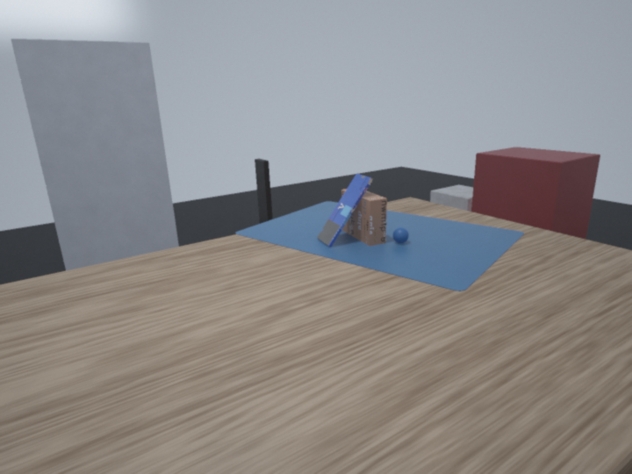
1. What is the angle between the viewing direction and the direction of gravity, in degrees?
71 deg
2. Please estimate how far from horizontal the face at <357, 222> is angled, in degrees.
90 deg
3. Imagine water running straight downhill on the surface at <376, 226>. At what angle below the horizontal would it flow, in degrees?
90 deg
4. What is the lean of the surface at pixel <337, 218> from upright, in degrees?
37 deg
